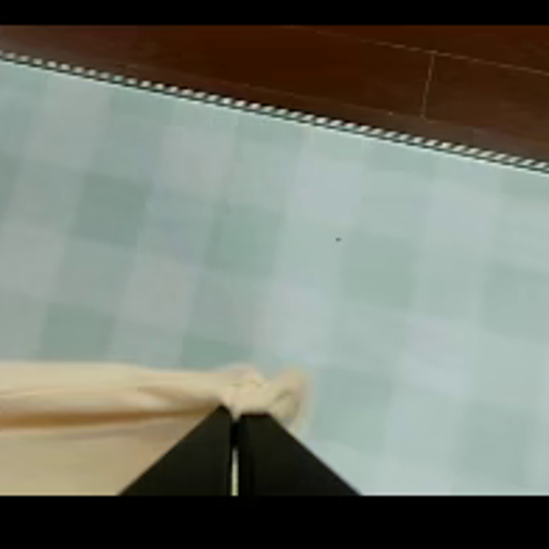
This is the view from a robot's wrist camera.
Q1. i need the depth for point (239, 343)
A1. About 14.5 inches.

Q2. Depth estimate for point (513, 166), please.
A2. The depth is 15.6 inches.

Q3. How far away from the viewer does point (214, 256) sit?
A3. About 14.9 inches from the camera.

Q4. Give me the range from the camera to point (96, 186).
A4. Maybe 15.2 inches.

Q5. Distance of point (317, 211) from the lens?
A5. The camera is 15.2 inches from point (317, 211).

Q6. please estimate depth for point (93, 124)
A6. 15.6 inches from the camera.

